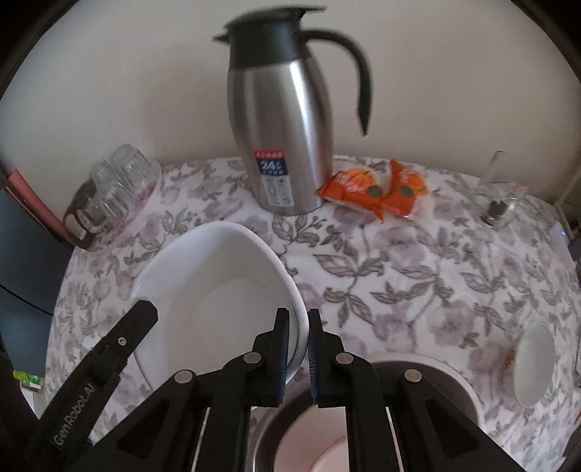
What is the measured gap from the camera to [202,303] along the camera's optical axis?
0.540 feet

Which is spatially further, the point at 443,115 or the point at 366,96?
the point at 443,115

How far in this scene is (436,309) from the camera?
23.4 centimetres

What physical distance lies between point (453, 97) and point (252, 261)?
1.376 ft

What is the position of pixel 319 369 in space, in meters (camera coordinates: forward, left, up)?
(0.074, -0.009, -0.041)

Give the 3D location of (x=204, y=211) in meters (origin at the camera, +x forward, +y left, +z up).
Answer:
(0.351, 0.152, 0.076)

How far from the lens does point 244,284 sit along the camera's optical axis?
165mm

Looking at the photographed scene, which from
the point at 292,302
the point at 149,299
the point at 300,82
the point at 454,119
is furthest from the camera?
the point at 454,119

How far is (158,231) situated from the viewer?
0.346m

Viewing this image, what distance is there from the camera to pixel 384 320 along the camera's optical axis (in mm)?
239

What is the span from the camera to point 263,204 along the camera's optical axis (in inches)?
12.78

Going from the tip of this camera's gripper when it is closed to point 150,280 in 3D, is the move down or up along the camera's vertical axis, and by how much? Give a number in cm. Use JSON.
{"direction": "up", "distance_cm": 2.0}

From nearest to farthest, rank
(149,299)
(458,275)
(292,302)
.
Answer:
(292,302), (149,299), (458,275)

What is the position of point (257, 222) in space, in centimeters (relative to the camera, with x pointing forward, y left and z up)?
(32.6, 5.5, 5.0)

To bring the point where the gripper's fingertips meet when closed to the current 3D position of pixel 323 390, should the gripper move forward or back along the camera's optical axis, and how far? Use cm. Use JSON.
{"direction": "back", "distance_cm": 6.5}

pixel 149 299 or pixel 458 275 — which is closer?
pixel 149 299

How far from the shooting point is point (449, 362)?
201mm

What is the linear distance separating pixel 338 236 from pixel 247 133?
17.6cm

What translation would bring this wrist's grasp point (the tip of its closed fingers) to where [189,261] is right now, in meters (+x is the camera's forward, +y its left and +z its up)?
(0.013, 0.073, 0.032)

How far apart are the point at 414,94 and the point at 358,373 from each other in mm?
405

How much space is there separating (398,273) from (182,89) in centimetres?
47.8

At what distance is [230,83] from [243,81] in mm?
21

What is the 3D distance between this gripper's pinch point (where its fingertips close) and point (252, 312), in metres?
0.046

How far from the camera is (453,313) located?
0.227 metres

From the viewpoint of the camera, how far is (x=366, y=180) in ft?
0.952

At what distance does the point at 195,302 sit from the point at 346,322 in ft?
0.543

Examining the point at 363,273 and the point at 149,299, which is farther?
the point at 363,273
